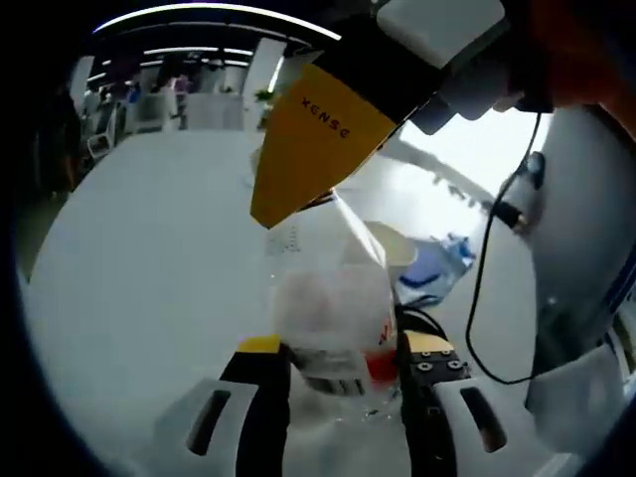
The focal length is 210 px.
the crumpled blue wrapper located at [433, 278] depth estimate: 12.2 inches.
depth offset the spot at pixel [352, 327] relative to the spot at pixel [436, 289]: -8.2 inches.
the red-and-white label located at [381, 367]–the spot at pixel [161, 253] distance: 9.8 inches.
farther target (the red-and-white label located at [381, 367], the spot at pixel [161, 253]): The spot at pixel [161, 253].
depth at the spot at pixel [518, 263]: 24.9 inches.
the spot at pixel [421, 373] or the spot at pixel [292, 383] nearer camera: The spot at pixel [421, 373].
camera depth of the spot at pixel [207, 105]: 33.9 inches.
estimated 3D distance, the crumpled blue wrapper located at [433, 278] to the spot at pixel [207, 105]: 54.7 inches.
